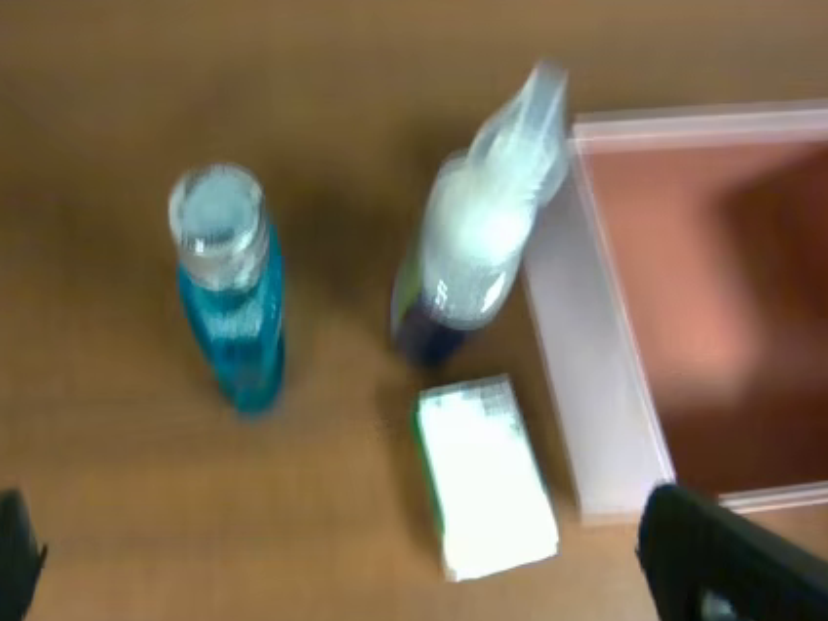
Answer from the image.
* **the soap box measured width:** 5.9 cm
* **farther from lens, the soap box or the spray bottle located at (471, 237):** the soap box
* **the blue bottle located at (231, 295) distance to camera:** 22.9 cm
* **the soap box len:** 9.5 cm
